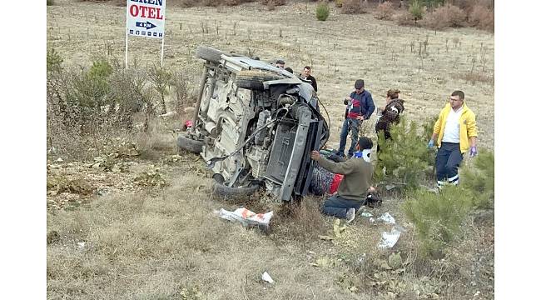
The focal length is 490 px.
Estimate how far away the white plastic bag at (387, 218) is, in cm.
593.4
